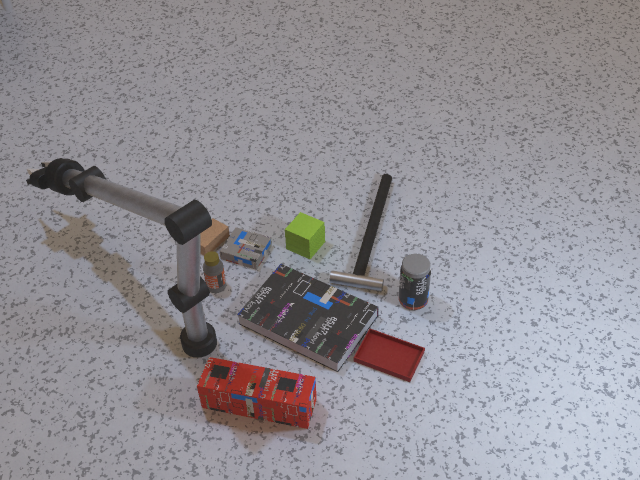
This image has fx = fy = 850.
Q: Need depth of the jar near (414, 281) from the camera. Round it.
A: Estimated at 5 feet.
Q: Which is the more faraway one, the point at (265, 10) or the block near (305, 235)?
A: That would be the point at (265, 10).
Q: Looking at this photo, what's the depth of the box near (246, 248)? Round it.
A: It's 6 feet away.
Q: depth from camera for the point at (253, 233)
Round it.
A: Maybe 6 feet.
